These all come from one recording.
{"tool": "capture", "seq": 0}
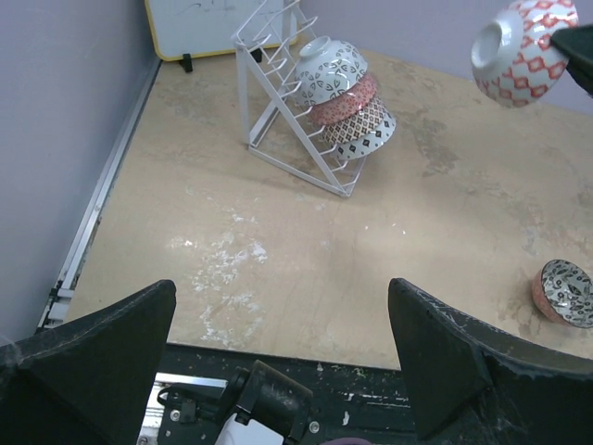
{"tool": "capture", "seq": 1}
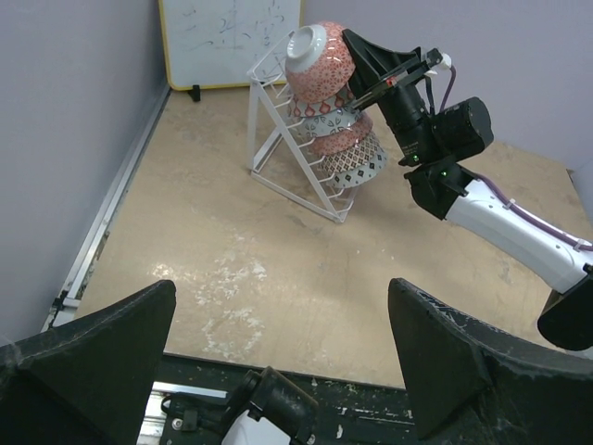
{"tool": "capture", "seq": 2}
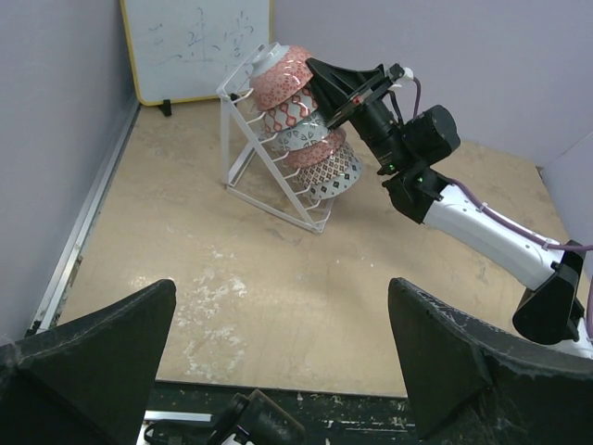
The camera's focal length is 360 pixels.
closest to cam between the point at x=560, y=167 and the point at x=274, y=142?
the point at x=274, y=142
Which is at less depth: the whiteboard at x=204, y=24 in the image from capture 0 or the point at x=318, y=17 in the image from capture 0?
the whiteboard at x=204, y=24 in the image from capture 0
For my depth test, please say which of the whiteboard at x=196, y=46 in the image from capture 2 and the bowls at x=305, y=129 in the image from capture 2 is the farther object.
the whiteboard
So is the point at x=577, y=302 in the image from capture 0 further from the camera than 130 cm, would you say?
no
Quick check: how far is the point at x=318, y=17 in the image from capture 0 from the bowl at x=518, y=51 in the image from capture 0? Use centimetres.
54.7 cm
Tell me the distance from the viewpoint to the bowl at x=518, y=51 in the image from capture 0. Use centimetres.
36.5 cm
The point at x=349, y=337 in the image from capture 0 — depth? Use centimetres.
53.0 cm
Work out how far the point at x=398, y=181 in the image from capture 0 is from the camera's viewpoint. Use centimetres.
68.7 cm
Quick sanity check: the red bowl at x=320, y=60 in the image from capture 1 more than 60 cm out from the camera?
no
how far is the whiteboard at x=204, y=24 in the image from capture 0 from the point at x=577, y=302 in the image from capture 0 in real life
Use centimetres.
82.3 cm
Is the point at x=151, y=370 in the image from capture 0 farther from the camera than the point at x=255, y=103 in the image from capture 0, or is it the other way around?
the point at x=255, y=103 in the image from capture 0
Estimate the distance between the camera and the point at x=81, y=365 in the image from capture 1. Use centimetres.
8.7 cm
